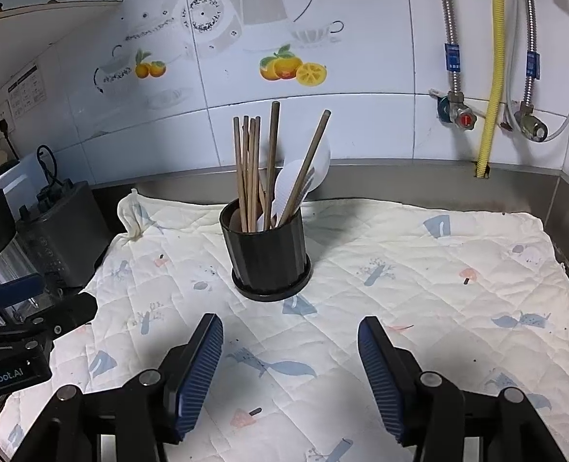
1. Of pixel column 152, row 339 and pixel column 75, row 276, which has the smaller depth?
Pixel column 152, row 339
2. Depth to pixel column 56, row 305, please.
13.4cm
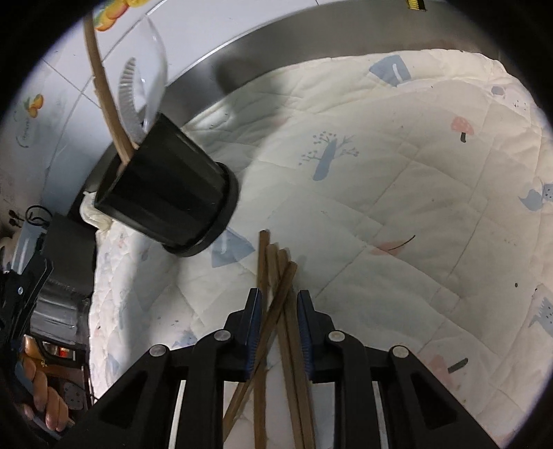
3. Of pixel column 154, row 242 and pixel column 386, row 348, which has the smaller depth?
Pixel column 386, row 348
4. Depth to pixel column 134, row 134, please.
10.9cm
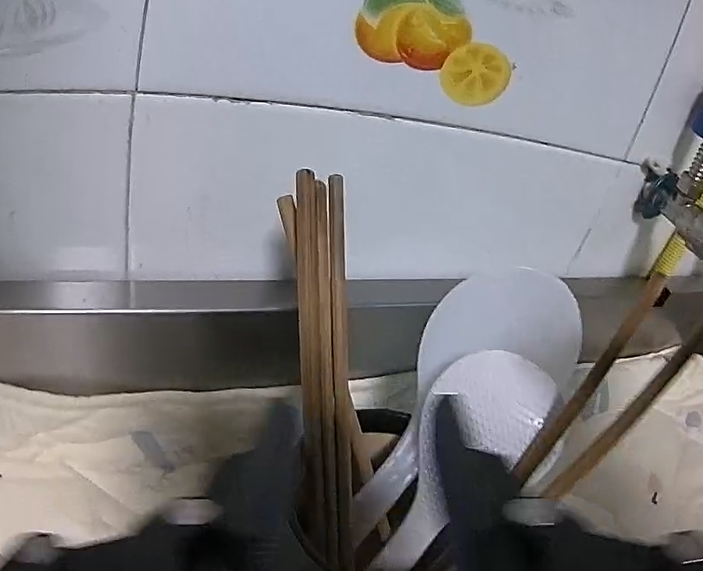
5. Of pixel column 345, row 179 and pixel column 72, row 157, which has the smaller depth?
Pixel column 72, row 157
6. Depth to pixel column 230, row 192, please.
27.2cm
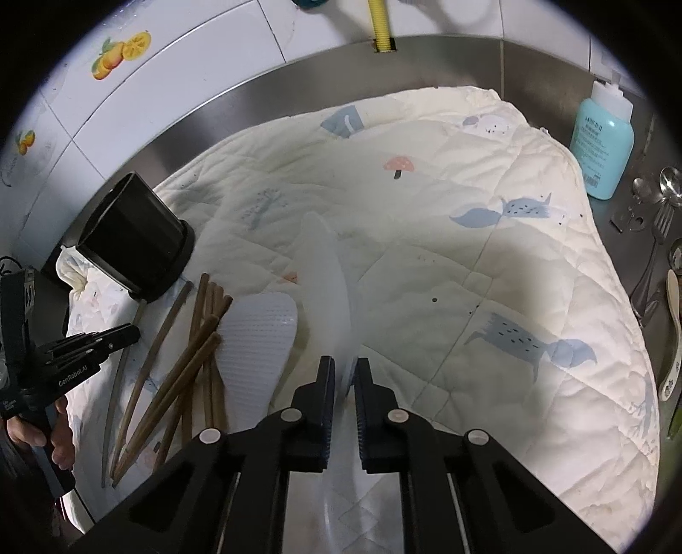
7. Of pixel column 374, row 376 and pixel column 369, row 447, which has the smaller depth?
Pixel column 369, row 447
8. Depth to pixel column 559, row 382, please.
10.6cm
